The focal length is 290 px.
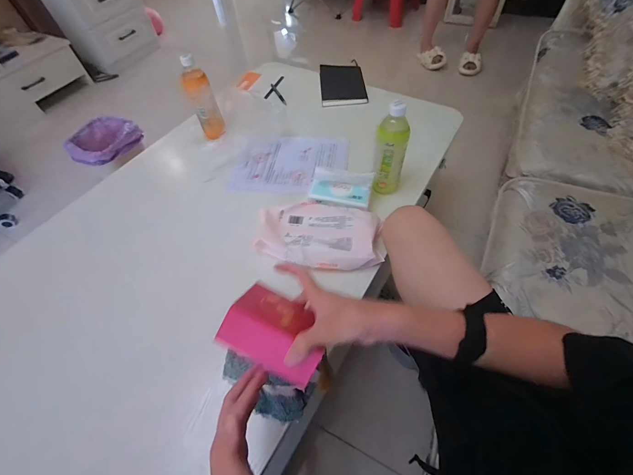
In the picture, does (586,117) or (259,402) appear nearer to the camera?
(259,402)

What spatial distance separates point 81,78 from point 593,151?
254.8 cm

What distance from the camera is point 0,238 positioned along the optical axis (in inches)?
49.04

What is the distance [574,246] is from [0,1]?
2.90 meters

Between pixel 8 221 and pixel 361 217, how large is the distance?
1.55 metres

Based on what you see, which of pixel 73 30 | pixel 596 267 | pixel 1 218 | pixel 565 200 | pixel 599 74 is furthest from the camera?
pixel 73 30

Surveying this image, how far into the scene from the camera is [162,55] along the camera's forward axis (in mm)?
1948

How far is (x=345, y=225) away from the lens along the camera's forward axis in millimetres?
602

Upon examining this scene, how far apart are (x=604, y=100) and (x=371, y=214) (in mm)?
823

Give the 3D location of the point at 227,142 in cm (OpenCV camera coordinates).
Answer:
(-24.5, -26.0, 80.5)

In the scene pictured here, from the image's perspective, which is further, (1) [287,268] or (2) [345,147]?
(2) [345,147]

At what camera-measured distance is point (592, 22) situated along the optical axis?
3.181 feet

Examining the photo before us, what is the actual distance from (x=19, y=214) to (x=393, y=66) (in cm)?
233.5

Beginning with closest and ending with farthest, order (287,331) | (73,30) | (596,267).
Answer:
(287,331), (596,267), (73,30)

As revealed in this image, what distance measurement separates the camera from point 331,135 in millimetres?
855

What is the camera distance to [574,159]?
728 mm

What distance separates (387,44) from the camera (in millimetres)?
2038

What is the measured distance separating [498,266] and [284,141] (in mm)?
609

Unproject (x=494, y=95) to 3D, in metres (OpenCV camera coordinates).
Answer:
(1.117, -0.895, 1.824)

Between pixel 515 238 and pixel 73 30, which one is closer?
pixel 515 238

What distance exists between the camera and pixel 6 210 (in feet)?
4.26

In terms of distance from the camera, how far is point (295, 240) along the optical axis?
60.1 centimetres

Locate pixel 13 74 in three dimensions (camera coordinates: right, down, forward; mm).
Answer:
(-1621, -874, 1578)
